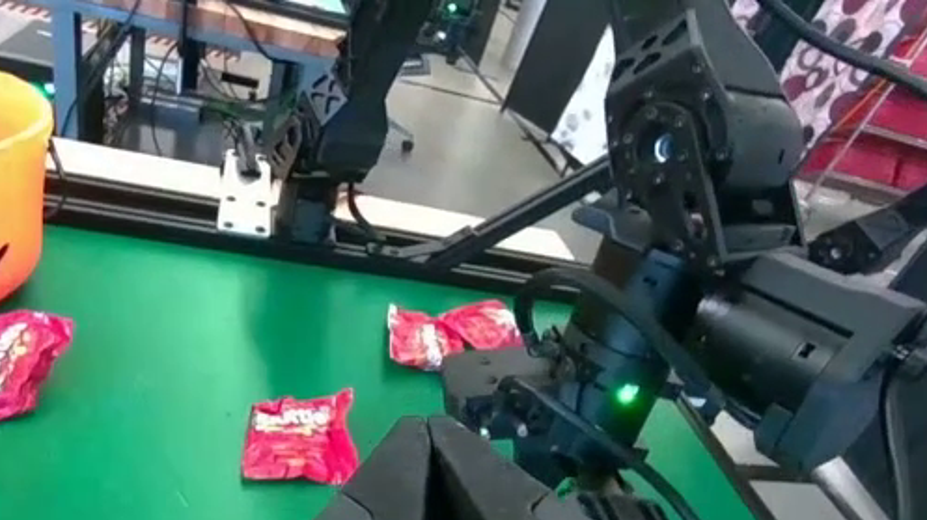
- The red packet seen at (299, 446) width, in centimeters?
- Close to 6.8 centimeters.
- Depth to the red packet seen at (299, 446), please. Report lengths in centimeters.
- 39.9 centimeters from the camera.
